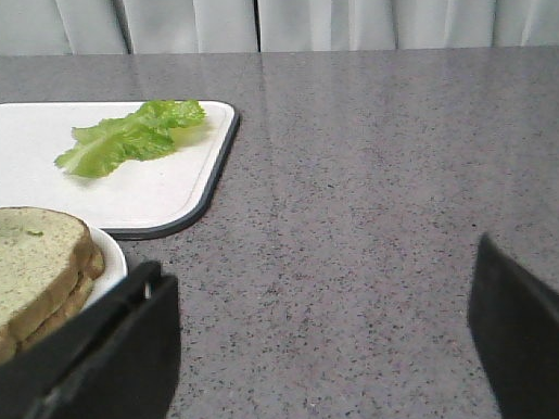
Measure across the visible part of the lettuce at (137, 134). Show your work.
Physical size ≈ 14.8 cm
Endpoints: (56, 164), (204, 111)
Size in pixels = √((204 - 56)² + (164 - 111)²) = 157 px
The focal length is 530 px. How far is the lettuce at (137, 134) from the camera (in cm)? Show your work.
Depth = focal length × physical size / size in pixels = 530 × 14.8 / 157 = 50.0 cm
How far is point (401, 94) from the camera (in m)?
0.643
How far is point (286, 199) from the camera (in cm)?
46.3
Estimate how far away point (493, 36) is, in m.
0.778
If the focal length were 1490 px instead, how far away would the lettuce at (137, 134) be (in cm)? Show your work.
Depth = focal length × physical size / size in pixels = 1490 × 14.8 / 157 = 140.5 cm
